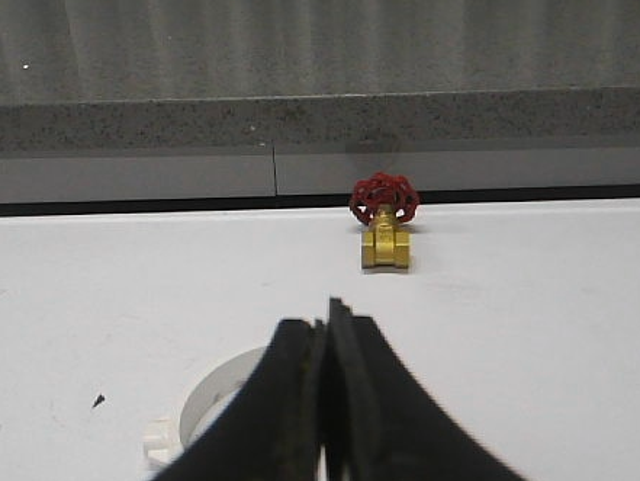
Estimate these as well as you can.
Tell me the distance from the viewpoint to point <10, 227>.
[a] 58.5 cm [b] 40.5 cm
a
For point <425, 420> and point <109, 404>, whose distance to the camera is larger?
[a] point <425, 420> [b] point <109, 404>
b
Relative to the camera, is point <119, 96> nearer than the small lug at <160, 441>?
[a] No [b] Yes
a
Tell me the distance from the viewpoint to point <52, 224>.
[a] 58.7 cm [b] 30.0 cm [c] 115.1 cm
a
Measure the straight-line distance from the small lug at <160, 441> to point <425, 420>.
[a] 30.1 cm [b] 20.3 cm [c] 44.6 cm
a
distance camera point <42, 204>
[a] 61.0 cm [b] 89.7 cm
a
Find the distance between point <137, 358> and the camera.
[a] 9.9 cm [b] 20.6 cm [c] 42.8 cm [d] 89.3 cm
c
